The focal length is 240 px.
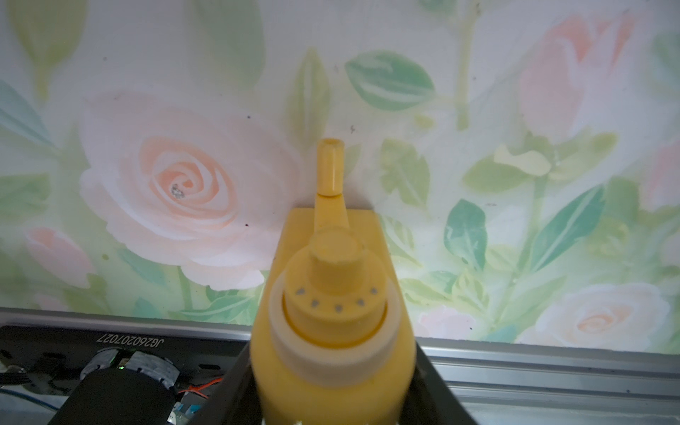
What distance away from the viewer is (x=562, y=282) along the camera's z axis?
0.145m

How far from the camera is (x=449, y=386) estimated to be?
67mm

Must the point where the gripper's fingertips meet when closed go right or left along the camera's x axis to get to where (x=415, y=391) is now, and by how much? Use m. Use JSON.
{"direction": "right", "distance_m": 0.023}

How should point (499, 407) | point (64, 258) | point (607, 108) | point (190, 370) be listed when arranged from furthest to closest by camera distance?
1. point (499, 407)
2. point (190, 370)
3. point (64, 258)
4. point (607, 108)

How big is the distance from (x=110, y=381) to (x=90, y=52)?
17.6 centimetres

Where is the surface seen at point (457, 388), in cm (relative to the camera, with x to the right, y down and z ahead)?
(3.4, 4.7, 6.5)

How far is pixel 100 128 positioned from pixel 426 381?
158 millimetres

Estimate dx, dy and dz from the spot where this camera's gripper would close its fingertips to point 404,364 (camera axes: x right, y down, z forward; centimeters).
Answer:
(1.9, -1.2, -3.3)

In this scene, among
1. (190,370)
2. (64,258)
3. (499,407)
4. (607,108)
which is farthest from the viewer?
(499,407)

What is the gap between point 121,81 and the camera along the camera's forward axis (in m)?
0.099

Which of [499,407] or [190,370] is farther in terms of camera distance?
[499,407]

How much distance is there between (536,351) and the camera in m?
0.178

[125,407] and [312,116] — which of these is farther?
[125,407]

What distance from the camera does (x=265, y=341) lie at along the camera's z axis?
0.064m

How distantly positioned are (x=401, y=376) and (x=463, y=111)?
97 mm

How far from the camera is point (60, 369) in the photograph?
0.170 meters

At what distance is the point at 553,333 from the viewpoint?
0.166 metres

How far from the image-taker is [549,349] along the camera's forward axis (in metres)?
0.177

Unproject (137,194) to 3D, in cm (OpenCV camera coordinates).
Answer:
(-9.9, -0.5, 12.1)

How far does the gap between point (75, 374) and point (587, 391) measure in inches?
15.74

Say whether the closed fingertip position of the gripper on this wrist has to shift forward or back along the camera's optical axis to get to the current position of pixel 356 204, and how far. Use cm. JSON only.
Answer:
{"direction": "forward", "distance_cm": 2.7}

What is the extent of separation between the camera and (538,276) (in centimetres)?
14.3

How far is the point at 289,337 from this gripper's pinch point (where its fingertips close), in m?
0.044

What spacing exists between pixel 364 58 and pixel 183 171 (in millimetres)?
95

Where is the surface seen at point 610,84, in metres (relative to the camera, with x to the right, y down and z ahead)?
(0.113, -0.046, 0.097)

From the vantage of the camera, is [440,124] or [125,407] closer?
[440,124]

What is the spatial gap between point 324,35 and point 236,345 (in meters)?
0.111
